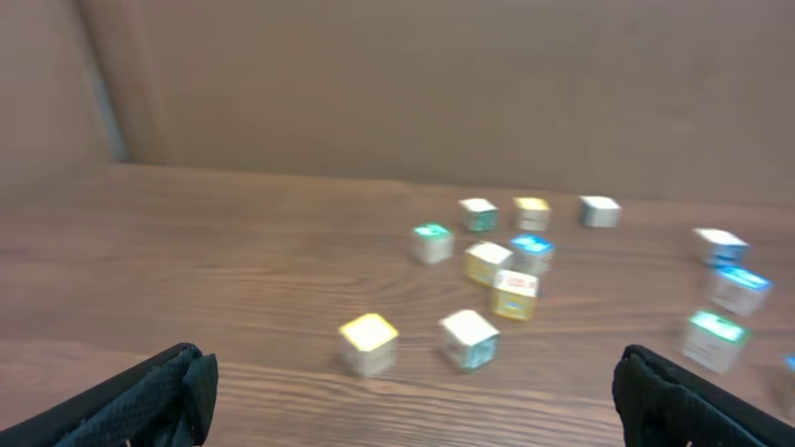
Please estimate how far the cream wooden cube near (490, 256) lies ahead of the gripper tips along its pointing axis. Answer in cm. Format: JSON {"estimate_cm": 26.7}
What lateral correction lines the TCP up with the cream wooden cube near (490, 256), in cm? Format: JSON Positive means right. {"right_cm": 8.8}
